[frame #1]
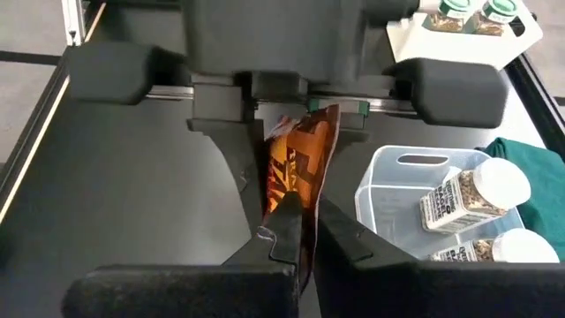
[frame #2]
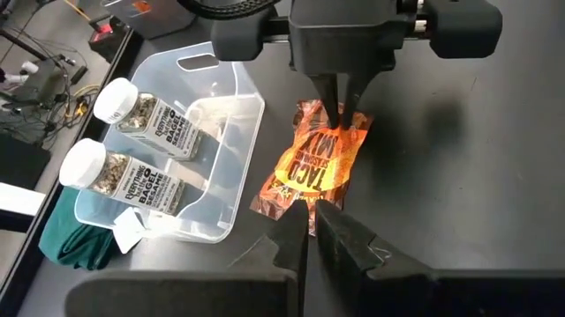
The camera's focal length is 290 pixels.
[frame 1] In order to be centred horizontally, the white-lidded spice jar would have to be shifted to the left.
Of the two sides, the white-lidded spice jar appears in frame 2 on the left.
